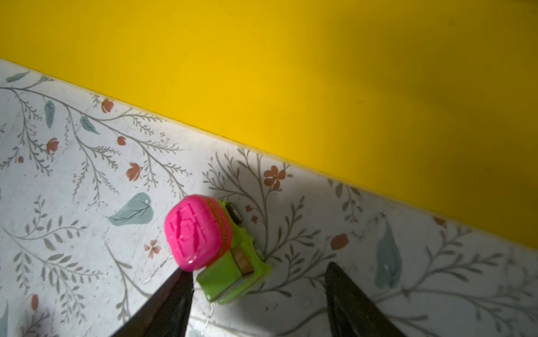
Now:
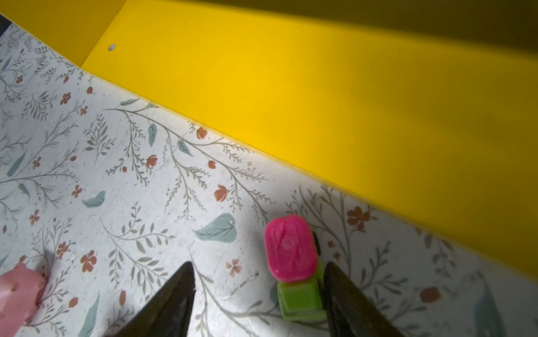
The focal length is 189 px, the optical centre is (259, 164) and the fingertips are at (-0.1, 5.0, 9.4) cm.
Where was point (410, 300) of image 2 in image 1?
[322, 250]
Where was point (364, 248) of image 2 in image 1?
[280, 207]
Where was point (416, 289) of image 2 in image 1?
[327, 239]
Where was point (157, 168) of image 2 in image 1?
[59, 153]
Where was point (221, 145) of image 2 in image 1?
[130, 117]
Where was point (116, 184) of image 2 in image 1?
[12, 178]
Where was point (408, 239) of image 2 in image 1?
[321, 191]
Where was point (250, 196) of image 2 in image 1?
[165, 170]
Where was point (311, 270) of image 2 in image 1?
[219, 246]
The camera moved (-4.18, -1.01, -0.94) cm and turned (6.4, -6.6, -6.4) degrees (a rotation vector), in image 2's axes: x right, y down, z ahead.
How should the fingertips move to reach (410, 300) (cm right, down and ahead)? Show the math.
Same point in image 1: (322, 250)
Lens distortion: small
Without the rotation = (322, 250) rotated by (-6.4, 6.6, 6.4) degrees = (340, 290)
Shift in x = 340 - 410 = -70 px
Pixels from centre = 340 - 259 = 81 px
Depth = (focal length · move right - pixels from centre · move ahead) / shift = (189 · (-4.18) - 81 · (-0.94)) / (-70) = (-790.02 - (-76.14)) / (-70) = -713.88 / (-70) = 10.2 cm
Right of the camera ≈ 8.2 cm
Down from the camera ≈ 6.9 cm
From the fingertips = (right, down, depth) - fingertips = (8.2, 6.9, 10.2) - (-0.1, 5.0, 9.4) = (8.3, 1.9, 0.8) cm
Would closing now pinch that exact spot? no
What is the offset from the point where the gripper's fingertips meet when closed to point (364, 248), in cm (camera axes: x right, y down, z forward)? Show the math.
Same point in image 1: (280, 207)
Lens distortion: small
Without the rotation = (280, 207) rotated by (-6.4, 6.6, 6.4) degrees = (297, 234)
Shift in x = 297 - 364 = -67 px
Pixels from centre = 297 - 259 = 38 px
Depth = (focal length · move right - pixels from centre · move ahead) / shift = (189 · (-4.18) - 38 · (-0.94)) / (-67) = (-790.02 - (-35.72)) / (-67) = -754.3 / (-67) = 11.3 cm
Right of the camera ≈ 6.3 cm
Down from the camera ≈ 4.8 cm
From the fingertips = (right, down, depth) - fingertips = (6.3, 4.8, 11.3) - (-0.1, 5.0, 9.4) = (6.4, -0.2, 1.9) cm
Would closing now pinch that exact spot? no
